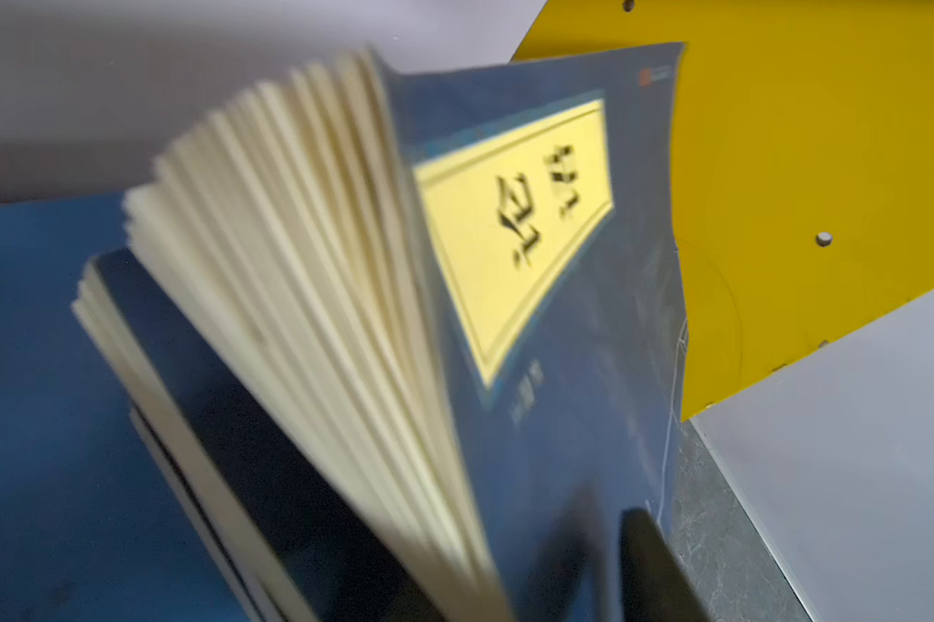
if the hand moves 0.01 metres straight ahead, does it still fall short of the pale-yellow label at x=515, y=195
yes
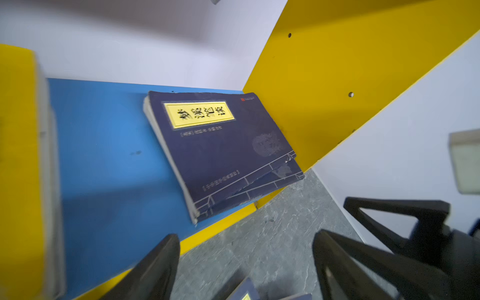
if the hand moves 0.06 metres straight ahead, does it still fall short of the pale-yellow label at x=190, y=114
yes
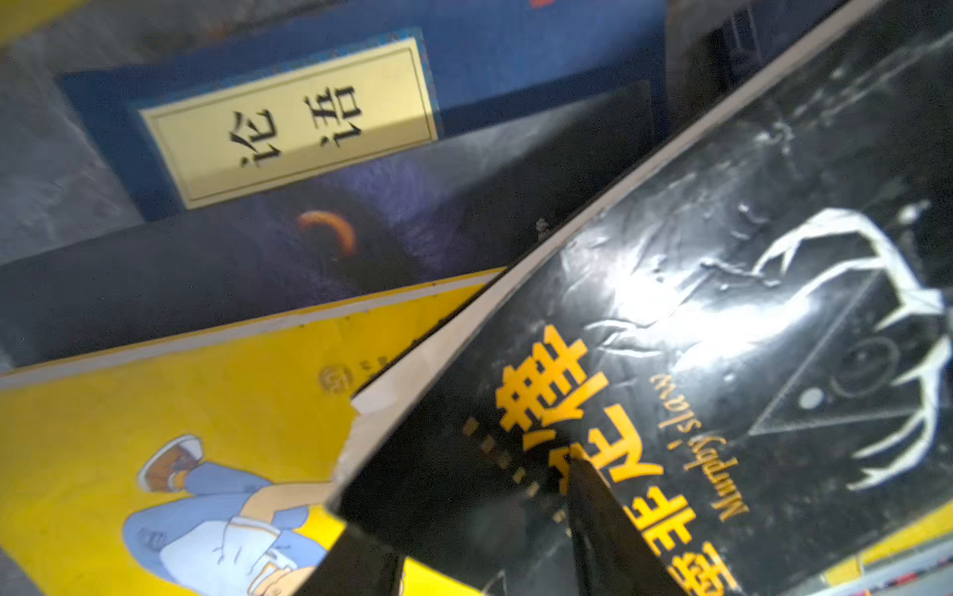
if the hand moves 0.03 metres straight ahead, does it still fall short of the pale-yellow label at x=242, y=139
yes
